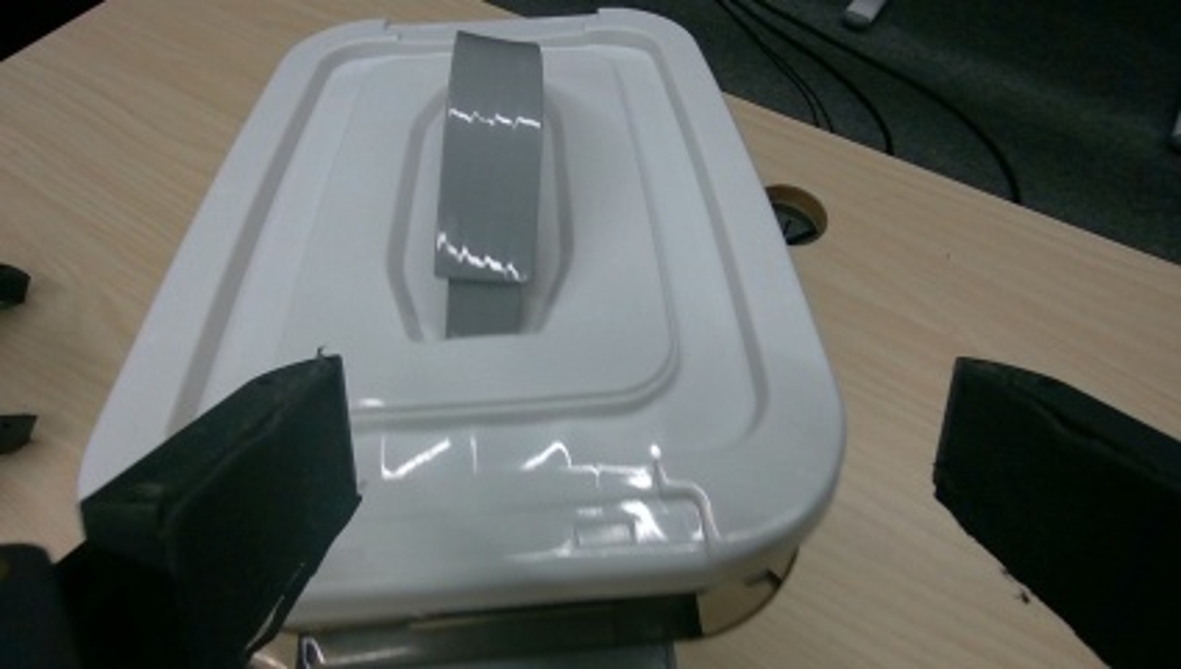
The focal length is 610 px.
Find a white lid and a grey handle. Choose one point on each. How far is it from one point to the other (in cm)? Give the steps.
White lid: at (474, 321), depth ≈ 18.1 cm
Grey handle: at (488, 179), depth ≈ 17.9 cm
Difference in the image plane ≈ 4.2 cm
Depth difference = 18.1 - 17.9 = 0.2 cm
Distance = √(difference in the image plane² + depth difference²) = √(4.2² + 0.2²) = 4.2 cm
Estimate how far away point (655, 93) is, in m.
0.239
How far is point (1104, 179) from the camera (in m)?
1.202
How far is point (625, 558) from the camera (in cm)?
13.8
